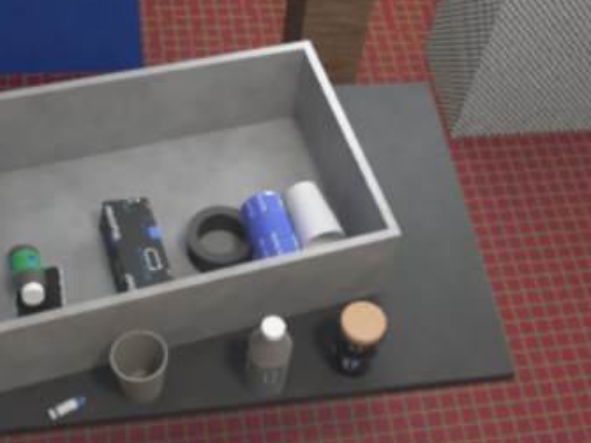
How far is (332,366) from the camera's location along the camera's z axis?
1.285 m

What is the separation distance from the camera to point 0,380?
1.197 m

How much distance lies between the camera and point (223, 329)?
51.22 inches

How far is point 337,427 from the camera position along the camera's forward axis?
7.049 feet

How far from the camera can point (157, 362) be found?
1229 millimetres

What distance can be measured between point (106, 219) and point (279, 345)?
0.358 metres

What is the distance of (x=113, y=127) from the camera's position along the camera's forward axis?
56.83 inches

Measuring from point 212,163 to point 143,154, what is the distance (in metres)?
0.118

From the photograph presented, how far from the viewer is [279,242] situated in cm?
129.2

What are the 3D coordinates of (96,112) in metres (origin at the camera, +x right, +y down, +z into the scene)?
(-0.318, -0.172, 1.400)

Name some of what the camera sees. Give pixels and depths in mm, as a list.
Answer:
- bottle [27,272]: 1262 mm
- cup [311,217]: 1363 mm
- box [133,244]: 1296 mm
- jar [357,339]: 1187 mm

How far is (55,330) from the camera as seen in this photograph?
3.736 feet

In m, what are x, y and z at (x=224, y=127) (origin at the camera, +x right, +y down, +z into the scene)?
(-0.124, -0.163, 1.539)

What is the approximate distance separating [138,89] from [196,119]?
0.444 ft
